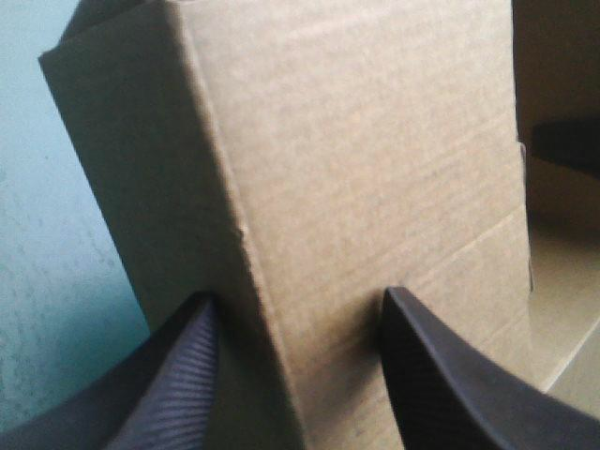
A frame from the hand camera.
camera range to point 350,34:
0.108 metres
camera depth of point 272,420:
0.120 metres
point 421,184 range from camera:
0.128 metres
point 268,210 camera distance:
0.100 metres
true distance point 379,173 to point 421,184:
0.017 metres
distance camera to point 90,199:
0.388 metres
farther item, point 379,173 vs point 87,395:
point 379,173
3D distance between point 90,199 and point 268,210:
0.332 metres
